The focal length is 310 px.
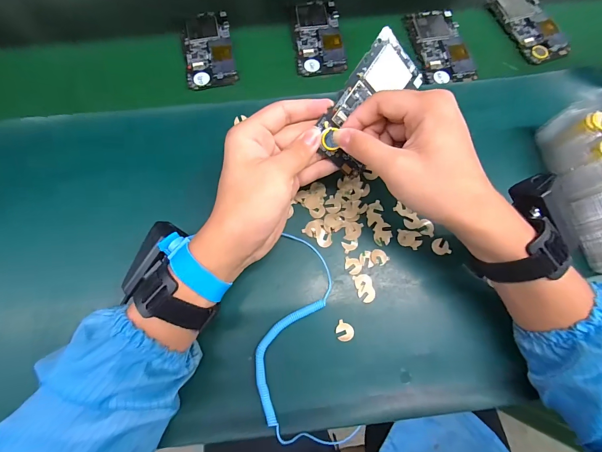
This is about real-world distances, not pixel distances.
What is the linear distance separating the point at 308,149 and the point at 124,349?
0.696ft

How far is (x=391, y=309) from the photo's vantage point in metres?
0.32

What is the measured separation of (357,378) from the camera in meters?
0.30

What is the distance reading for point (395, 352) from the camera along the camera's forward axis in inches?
12.05

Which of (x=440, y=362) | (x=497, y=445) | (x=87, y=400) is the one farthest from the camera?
(x=497, y=445)

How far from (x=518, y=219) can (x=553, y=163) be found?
15.9 centimetres

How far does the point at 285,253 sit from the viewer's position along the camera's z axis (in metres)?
0.32

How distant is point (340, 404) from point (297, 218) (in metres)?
0.18

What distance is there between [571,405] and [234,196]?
32.3cm

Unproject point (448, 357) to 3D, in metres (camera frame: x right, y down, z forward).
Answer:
(0.147, 0.130, 0.310)

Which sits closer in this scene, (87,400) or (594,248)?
(87,400)

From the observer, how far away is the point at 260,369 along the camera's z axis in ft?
0.97

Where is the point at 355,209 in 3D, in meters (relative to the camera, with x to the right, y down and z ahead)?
(0.060, -0.019, 0.339)

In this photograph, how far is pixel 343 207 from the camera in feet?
1.11

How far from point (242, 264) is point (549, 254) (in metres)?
0.23

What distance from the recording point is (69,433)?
0.22 m

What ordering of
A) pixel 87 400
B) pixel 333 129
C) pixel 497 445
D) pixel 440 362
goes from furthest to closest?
pixel 497 445
pixel 440 362
pixel 333 129
pixel 87 400

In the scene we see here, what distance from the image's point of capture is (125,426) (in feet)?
0.77

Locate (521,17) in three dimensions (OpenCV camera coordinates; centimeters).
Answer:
(30.6, -29.0, 42.2)

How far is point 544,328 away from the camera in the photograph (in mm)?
251

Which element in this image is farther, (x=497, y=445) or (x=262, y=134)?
(x=497, y=445)

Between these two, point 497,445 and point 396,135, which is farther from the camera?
point 497,445

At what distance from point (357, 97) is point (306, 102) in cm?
5.0
